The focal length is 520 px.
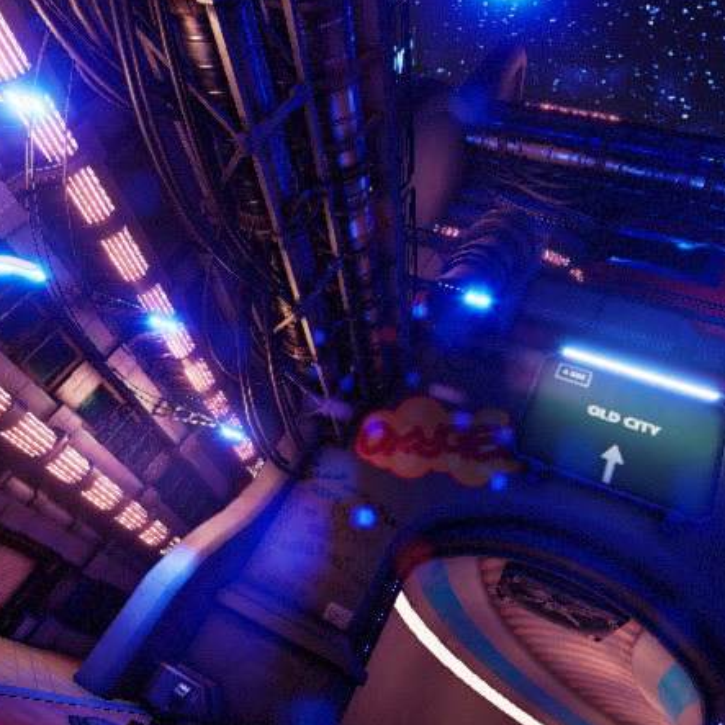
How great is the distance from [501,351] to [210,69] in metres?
16.6

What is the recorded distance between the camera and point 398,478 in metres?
20.7

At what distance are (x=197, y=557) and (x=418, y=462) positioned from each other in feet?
29.8

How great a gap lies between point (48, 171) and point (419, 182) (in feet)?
101

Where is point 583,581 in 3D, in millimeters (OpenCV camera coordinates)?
(9673, 9613, 21649)

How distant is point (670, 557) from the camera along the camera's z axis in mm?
17533

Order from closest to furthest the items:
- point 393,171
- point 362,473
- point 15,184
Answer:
point 15,184 < point 393,171 < point 362,473

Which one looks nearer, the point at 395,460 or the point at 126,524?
the point at 126,524

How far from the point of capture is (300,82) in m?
12.4

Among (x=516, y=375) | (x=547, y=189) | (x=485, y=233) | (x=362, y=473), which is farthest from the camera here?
(x=547, y=189)

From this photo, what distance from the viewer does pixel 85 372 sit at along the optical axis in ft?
49.4

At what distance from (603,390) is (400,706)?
2180cm

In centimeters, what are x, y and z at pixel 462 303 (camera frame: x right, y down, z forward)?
(418, -236, 2163)

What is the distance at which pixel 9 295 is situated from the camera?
12.7m

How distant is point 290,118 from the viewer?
13.7 metres

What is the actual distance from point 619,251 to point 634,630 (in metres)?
30.1

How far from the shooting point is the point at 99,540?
17.1m

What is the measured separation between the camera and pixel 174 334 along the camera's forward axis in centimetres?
1629

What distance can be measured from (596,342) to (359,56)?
18.6 meters

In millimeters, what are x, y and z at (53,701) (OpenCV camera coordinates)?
(-6585, 7276, 11154)

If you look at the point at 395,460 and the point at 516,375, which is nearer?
the point at 395,460

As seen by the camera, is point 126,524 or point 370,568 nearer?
point 126,524

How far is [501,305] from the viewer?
2326 centimetres
